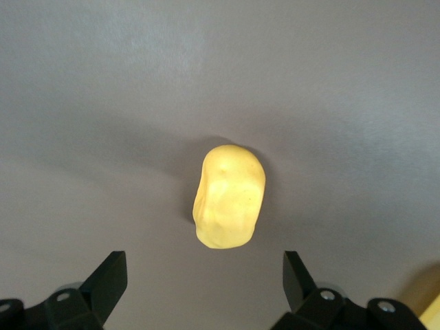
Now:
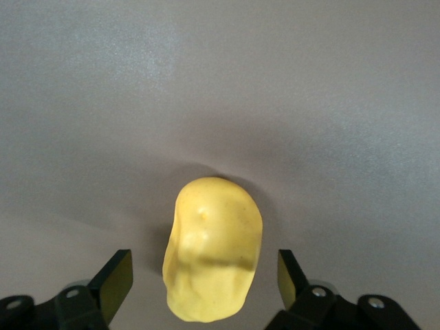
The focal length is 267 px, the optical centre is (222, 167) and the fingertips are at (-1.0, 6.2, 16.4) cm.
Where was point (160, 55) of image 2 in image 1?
[192, 56]
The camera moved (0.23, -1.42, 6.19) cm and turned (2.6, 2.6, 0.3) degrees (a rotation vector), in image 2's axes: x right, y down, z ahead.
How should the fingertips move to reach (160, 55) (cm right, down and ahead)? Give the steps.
Match in image 1: (192, 56)
Lens distortion: small
Without the rotation = (192, 56) rotated by (-2.6, -2.6, -0.3) degrees = (180, 70)
Shift in x = 180 - 160 = 20 px
Pixels from centre = 180 - 222 = -42 px
Depth = (focal length * move right - pixels from centre * move ahead) / shift = (267 * 0.23 - (-42) * 6.19) / 20 = (61.41 - (-259.98)) / 20 = 321.39 / 20 = 16.1 cm
Right of the camera = (x - centre x) * depth / focal length = (160 - 222) * 16.1 / 267 = -3.7 cm
Down from the camera = (y - centre y) * depth / focal length = (55 - 167) * 16.1 / 267 = -6.8 cm
Offset = (right, down, depth) - fingertips = (-3.7, -6.8, 16.1) - (-1.0, 6.2, 16.4) = (-2.7, -13.0, -0.3) cm
Between the fingers? no
